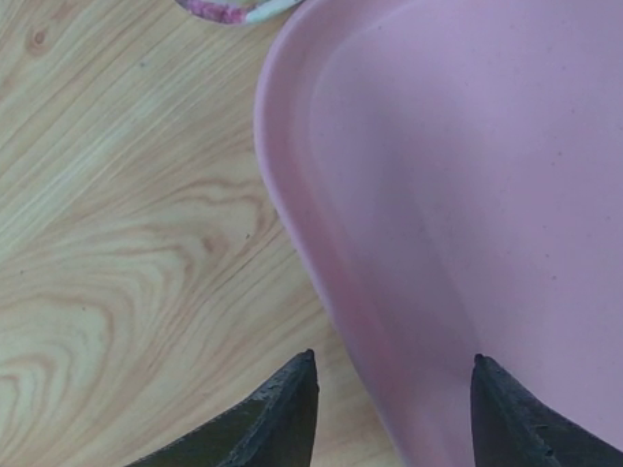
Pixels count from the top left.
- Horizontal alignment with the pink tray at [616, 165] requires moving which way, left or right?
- Horizontally, the pink tray at [616, 165] is offset from the gripper to the right.
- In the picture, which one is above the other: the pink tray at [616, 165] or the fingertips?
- In the picture, the pink tray at [616, 165] is above the fingertips.
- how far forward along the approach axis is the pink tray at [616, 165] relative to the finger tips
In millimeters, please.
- Along the gripper's pointing direction, the pink tray at [616, 165] lies ahead of the fingertips by 25 mm.
